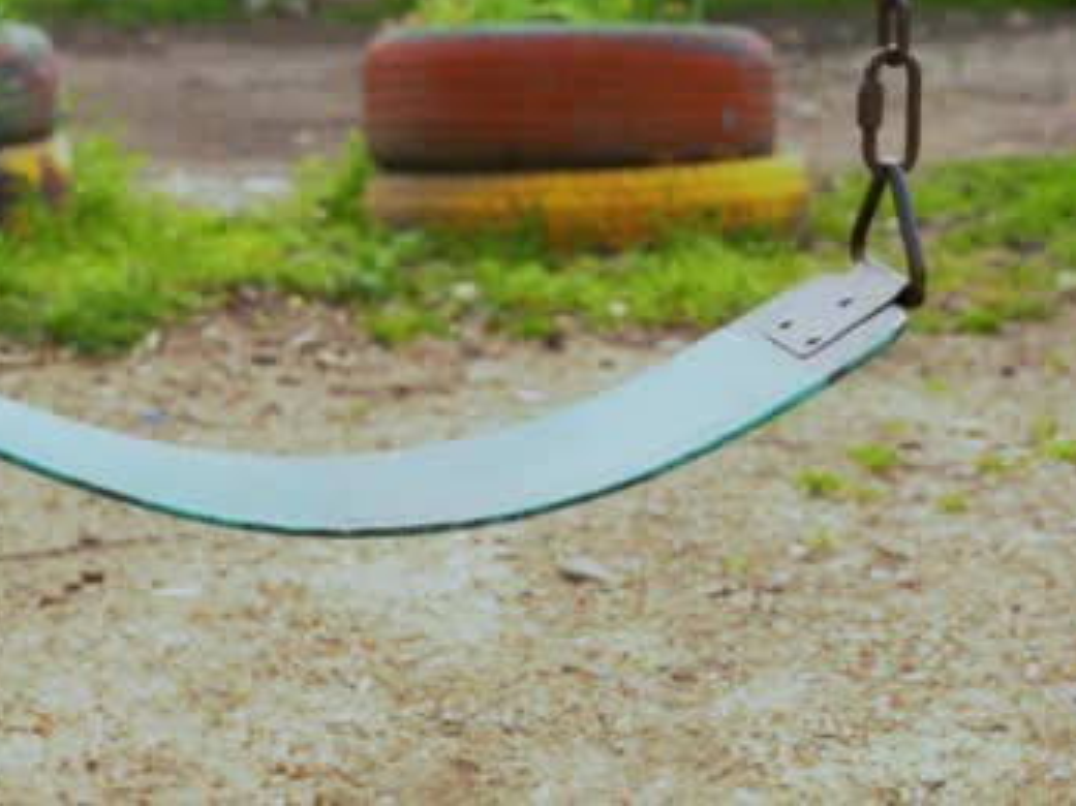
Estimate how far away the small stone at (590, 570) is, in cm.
355.1
